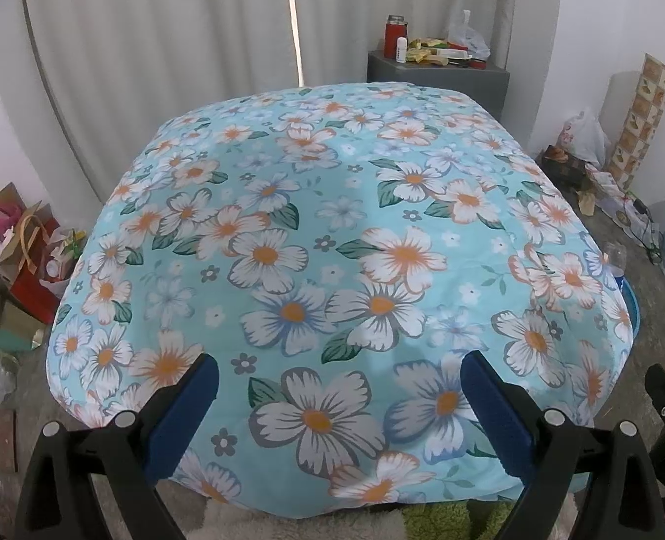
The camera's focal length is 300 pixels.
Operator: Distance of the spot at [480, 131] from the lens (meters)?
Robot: About 0.392 m.
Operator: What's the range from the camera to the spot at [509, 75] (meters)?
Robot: About 0.936 m.
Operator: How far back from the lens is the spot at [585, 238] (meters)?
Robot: About 0.251 m.
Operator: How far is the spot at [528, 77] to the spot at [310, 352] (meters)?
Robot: About 1.472 m.
